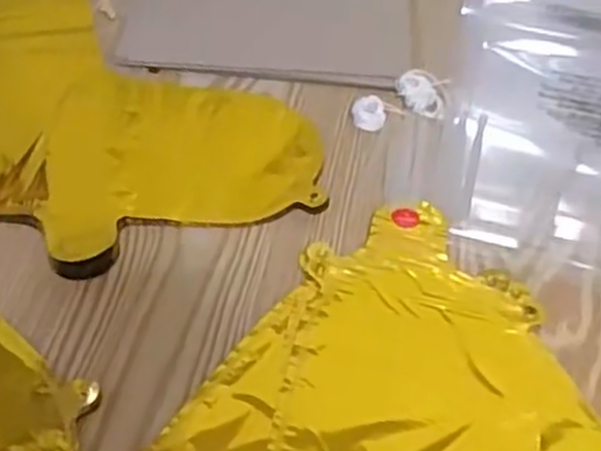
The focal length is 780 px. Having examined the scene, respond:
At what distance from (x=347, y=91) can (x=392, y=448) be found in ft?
0.833

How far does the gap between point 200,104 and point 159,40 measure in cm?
7.5

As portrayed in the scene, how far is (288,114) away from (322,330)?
16.4 centimetres

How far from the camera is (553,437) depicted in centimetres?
38.4

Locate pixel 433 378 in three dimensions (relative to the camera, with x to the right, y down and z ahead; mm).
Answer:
(64, 77, 399)

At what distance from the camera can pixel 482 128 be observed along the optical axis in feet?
1.674

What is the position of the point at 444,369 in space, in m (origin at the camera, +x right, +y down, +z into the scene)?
(0.069, 0.073, 0.403)

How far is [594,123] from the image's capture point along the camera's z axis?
0.529 metres

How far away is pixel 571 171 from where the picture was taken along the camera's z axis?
1.638 feet

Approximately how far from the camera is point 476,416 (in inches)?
15.26

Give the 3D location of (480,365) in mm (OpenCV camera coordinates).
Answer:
(87, 71, 405)

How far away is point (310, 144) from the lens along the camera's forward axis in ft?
1.620

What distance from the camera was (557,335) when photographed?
0.423 meters

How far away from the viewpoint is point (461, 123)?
1.670 ft

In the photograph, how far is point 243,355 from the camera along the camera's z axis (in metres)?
0.396

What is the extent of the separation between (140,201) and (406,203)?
15.6 centimetres
